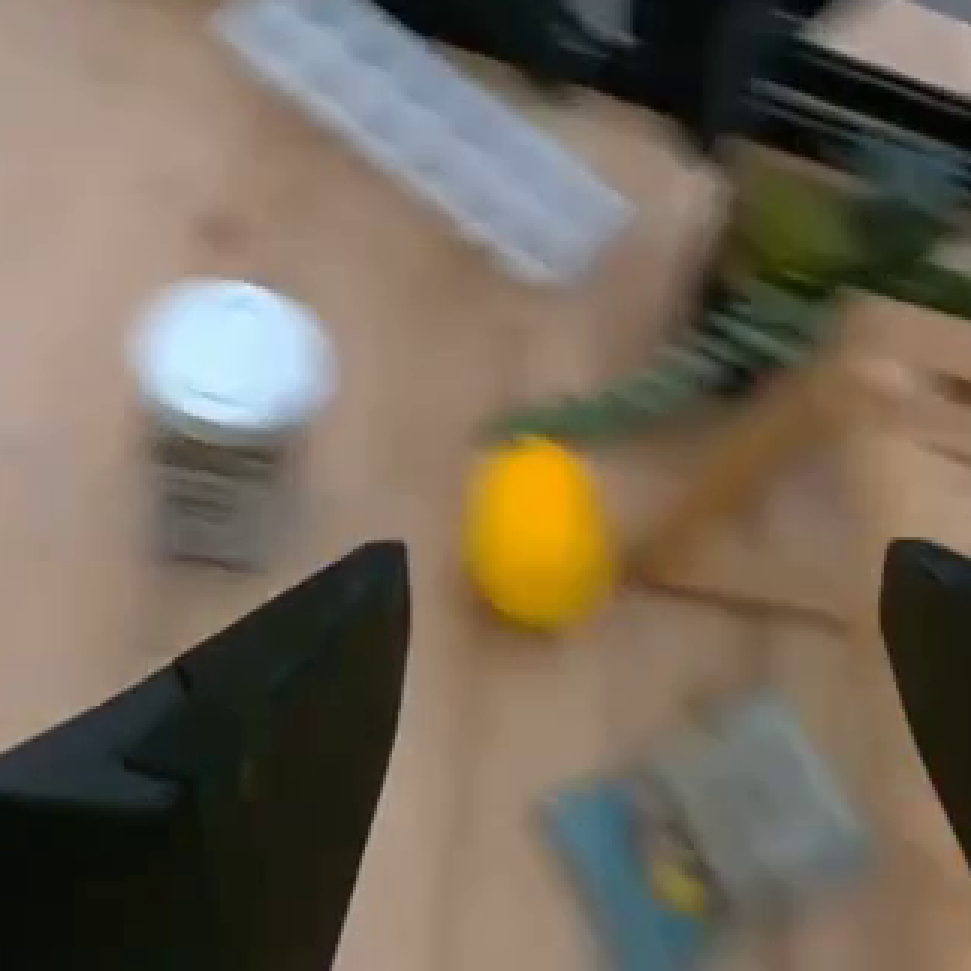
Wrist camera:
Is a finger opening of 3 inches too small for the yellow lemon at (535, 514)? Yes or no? No
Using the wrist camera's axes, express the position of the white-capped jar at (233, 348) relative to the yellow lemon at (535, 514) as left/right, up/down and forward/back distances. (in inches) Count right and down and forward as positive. -3.0, -1.9, -2.9
